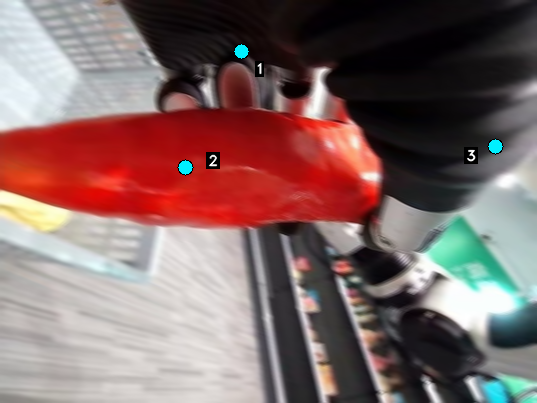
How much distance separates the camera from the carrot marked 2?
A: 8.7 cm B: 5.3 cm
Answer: A
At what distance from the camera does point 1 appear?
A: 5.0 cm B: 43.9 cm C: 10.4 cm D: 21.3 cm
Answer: C
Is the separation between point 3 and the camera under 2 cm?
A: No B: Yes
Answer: A
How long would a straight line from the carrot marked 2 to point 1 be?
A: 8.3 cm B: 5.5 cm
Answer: B
